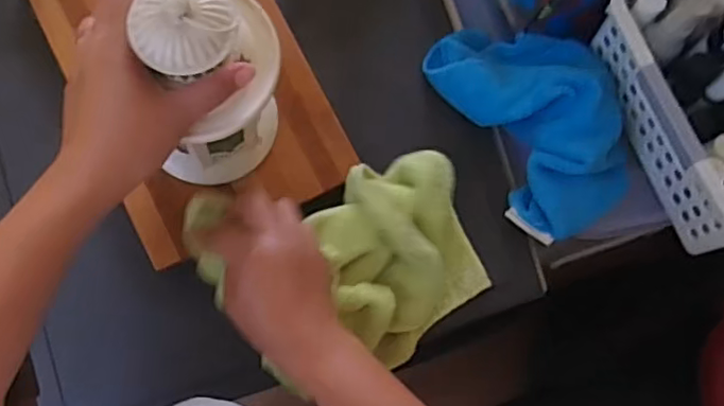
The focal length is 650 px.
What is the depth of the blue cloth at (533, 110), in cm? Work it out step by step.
Endpoints: (461, 30), (581, 235)
Actual size ≈ 18.6 cm
Apparent size = √((581 - 461)² + (235 - 30)²) = 238 px
Distance from the camera = focal length · actual size / apparent size = 650 · 18.6 / 238 = 50.8 cm
